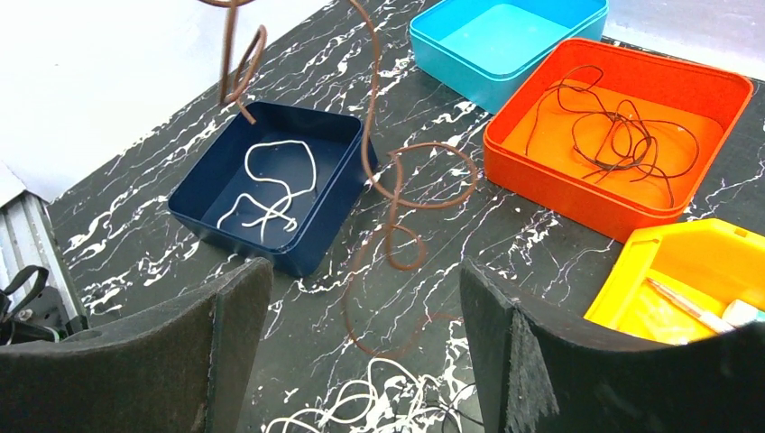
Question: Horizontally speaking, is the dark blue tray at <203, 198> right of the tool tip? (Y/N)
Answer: N

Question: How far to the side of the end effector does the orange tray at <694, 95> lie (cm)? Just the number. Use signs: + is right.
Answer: 33.2

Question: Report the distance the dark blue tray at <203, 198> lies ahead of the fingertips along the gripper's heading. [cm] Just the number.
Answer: 25.5

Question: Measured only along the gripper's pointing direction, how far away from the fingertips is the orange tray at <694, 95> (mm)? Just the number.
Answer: 268

